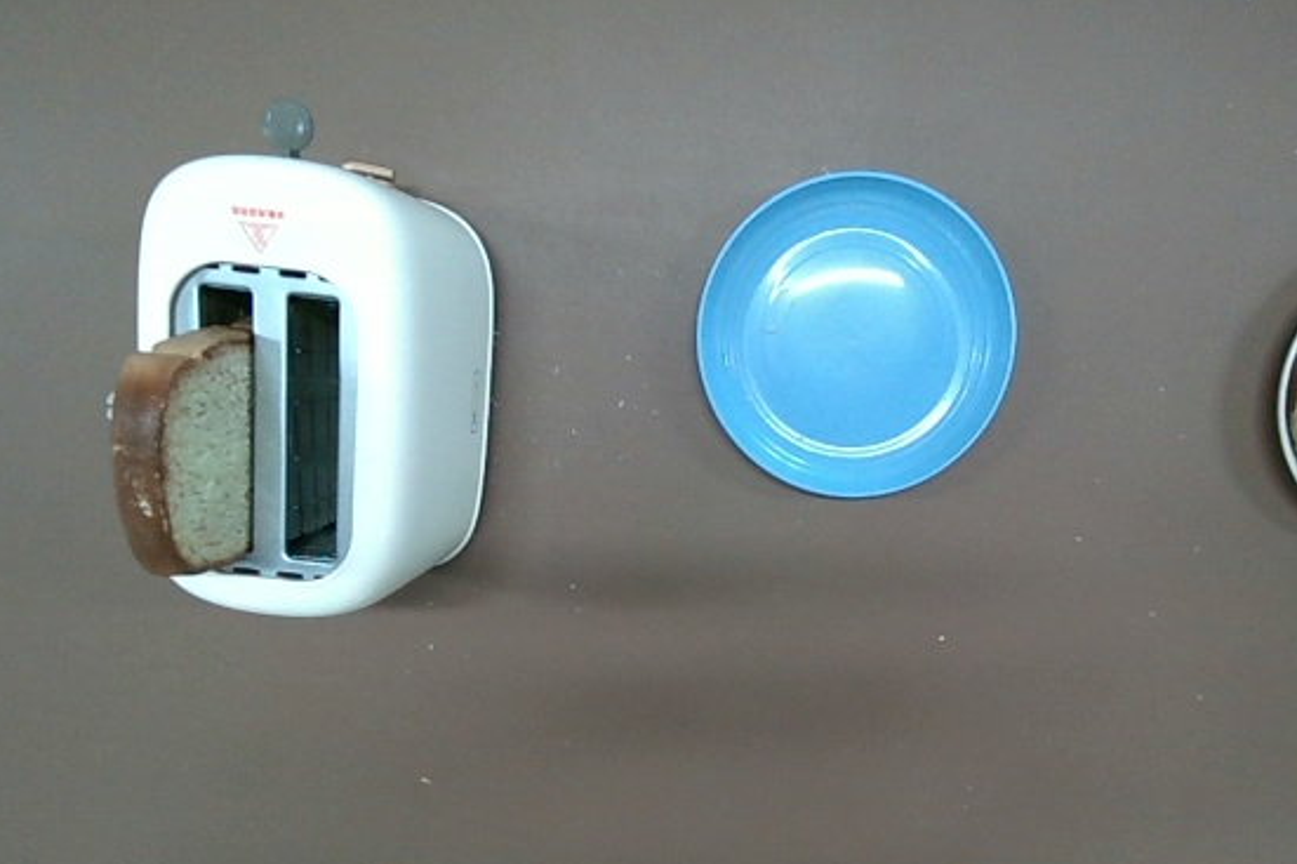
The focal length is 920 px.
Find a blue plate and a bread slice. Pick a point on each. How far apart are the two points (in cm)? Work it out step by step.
Blue plate: pixel (857, 316), depth ~ 57.9 cm
Bread slice: pixel (182, 406), depth ~ 38.1 cm
Offset across the image ~ 32.1 cm
Depth offset = 57.9 - 38.1 = 19.8 cm
Total distance = sqrt(offset across the image**2 + depth offset**2) = sqrt(32.1**2 + 19.8**2) = 37.7 cm
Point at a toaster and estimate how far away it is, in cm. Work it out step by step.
Location: (361, 281)
Edges: (315, 163), (315, 615)
Size in pixels = 615 - 163 = 452 px
True size ~ 21.7 cm
Distance from the camera = focal length * true size / size in pixels = 920 * 21.7 / 452 = 44.2 cm
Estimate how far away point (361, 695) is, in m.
0.639
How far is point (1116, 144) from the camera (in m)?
0.566
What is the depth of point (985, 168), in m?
0.568
